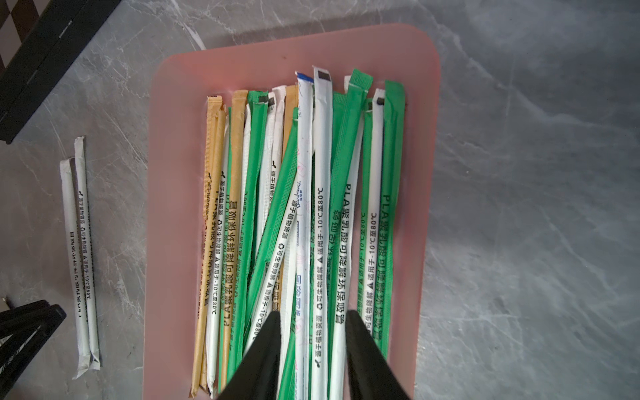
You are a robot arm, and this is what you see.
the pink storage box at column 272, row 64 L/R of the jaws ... left
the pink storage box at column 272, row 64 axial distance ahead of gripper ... 11 centimeters
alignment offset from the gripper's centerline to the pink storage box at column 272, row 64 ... 3 centimeters left / 9 centimeters up
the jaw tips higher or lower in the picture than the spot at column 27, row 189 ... lower
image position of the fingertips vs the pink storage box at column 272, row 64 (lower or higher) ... lower
